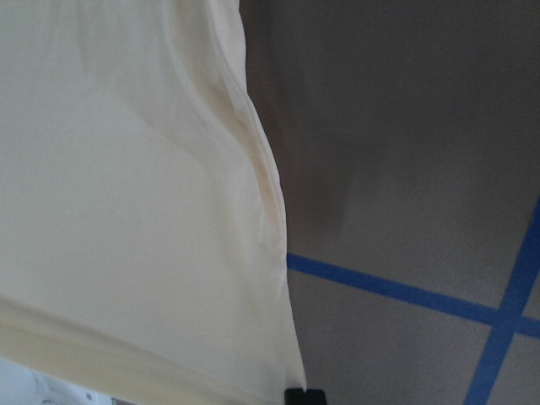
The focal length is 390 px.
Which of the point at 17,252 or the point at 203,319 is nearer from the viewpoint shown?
the point at 203,319

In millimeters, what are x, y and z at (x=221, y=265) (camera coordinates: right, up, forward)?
(-31, -40, 246)

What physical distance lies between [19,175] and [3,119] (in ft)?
0.14

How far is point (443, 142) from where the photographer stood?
0.576 ft

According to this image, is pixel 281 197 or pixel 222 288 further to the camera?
pixel 222 288

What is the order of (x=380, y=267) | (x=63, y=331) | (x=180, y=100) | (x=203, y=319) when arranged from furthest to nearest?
(x=63, y=331), (x=203, y=319), (x=180, y=100), (x=380, y=267)

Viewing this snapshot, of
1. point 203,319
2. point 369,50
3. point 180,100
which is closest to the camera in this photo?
point 369,50

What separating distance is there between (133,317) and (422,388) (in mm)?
193

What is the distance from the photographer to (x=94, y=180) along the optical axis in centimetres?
28.2

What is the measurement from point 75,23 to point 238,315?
0.652ft

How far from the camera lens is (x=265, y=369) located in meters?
0.20

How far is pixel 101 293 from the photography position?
289mm

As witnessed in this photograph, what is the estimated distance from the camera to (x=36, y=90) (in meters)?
0.26

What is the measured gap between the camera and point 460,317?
0.655 ft

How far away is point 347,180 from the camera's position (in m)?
0.20

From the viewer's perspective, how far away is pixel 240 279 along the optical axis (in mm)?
236

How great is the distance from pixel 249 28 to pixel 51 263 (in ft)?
0.79

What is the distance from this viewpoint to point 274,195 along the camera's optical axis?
22.3 centimetres

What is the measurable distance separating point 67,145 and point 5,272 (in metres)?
0.14

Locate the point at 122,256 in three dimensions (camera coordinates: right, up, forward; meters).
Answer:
(-0.107, -0.040, 0.281)

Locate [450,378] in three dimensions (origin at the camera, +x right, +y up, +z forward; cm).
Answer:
(9.8, -9.7, 21.3)

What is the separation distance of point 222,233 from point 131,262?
8.0cm
